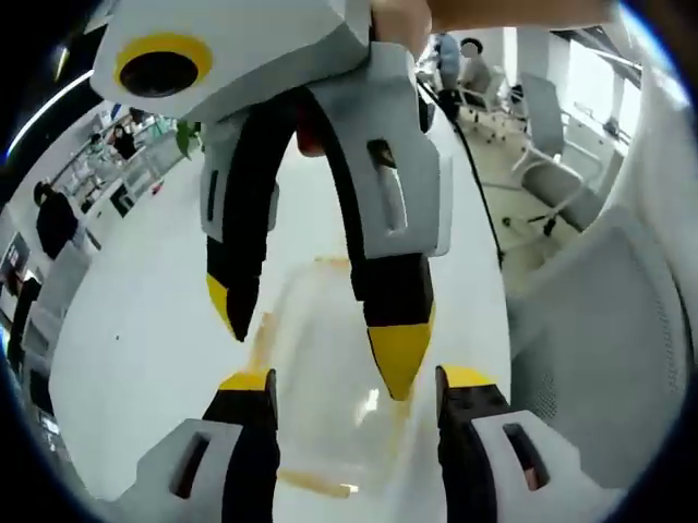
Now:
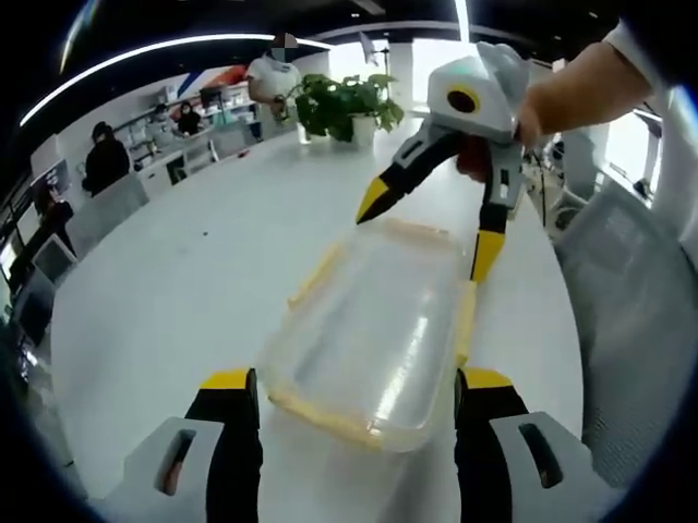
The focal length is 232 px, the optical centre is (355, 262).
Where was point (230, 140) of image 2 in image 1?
[167, 150]
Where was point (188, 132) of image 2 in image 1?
[128, 153]
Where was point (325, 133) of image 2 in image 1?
hidden
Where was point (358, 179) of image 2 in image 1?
hidden
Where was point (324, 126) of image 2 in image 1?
hidden
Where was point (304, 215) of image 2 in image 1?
[179, 307]
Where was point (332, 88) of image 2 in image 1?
hidden
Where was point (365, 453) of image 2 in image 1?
out of view
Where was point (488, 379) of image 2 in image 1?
on the gripper
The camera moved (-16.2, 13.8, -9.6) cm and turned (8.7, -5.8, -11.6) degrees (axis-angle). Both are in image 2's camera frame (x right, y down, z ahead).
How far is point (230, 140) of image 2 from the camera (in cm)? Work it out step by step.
In image 1: (167, 150)
Lens distortion: too large to triangulate
Estimated depth ≈ 220.2 cm
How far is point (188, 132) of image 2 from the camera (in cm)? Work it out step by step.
In image 1: (128, 153)
Lens distortion: too large to triangulate
Estimated depth ≈ 260.6 cm
